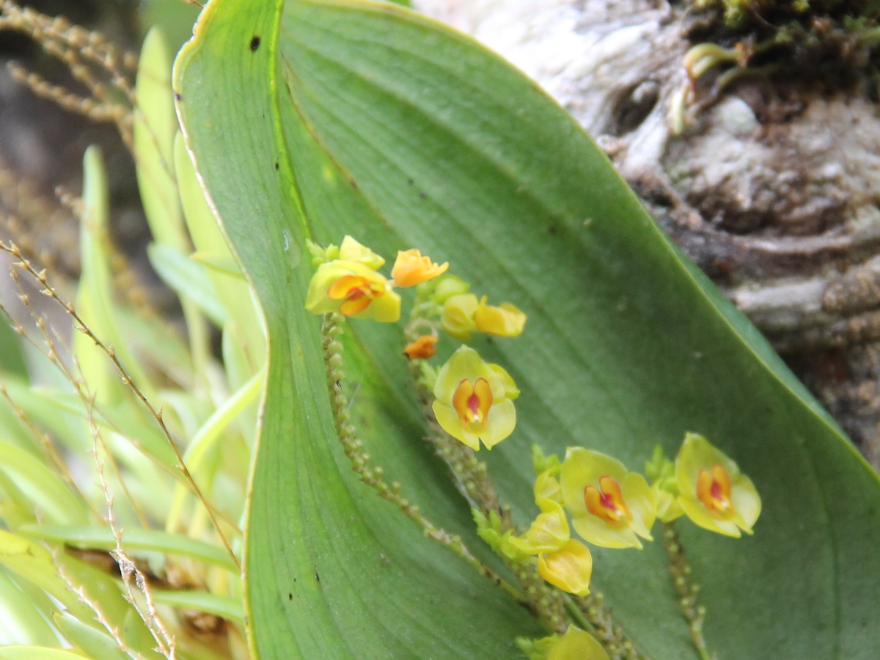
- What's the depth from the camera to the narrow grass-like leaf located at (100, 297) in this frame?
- 128 millimetres
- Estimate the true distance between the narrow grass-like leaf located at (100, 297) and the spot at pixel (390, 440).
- 55 millimetres
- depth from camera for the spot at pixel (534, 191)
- 95 millimetres
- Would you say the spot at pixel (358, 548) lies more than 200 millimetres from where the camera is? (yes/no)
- no
